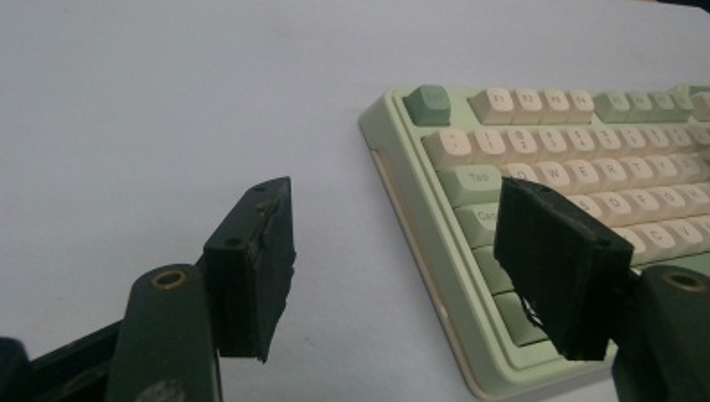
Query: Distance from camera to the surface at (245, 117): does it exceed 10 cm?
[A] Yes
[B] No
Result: A
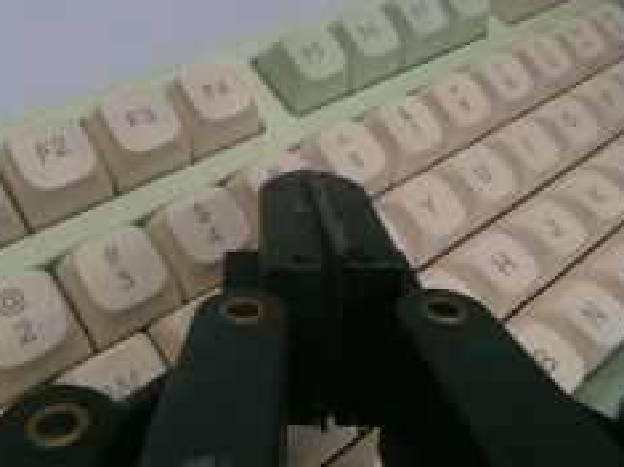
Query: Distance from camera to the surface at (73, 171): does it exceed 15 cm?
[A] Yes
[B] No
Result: B
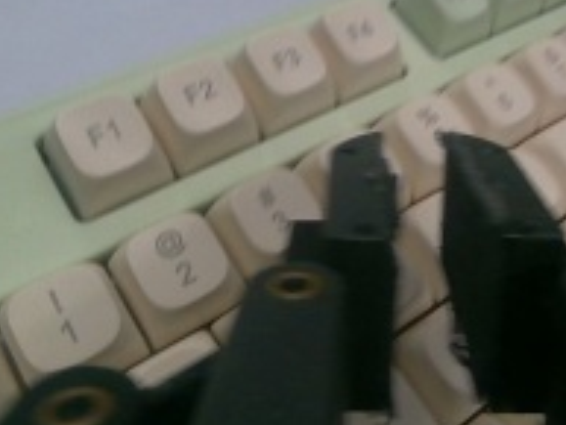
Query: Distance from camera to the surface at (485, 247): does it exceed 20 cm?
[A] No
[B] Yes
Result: A
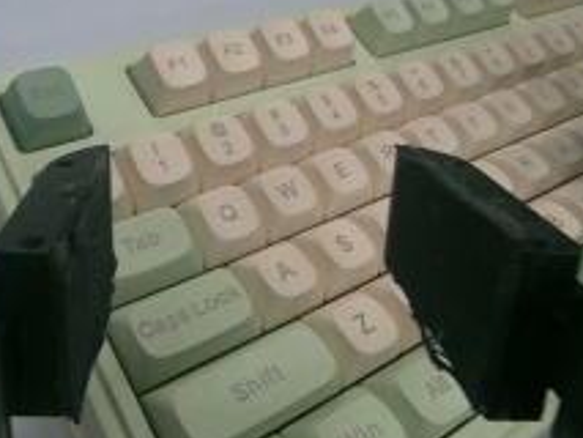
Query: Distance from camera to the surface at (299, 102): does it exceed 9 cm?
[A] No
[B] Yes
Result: B
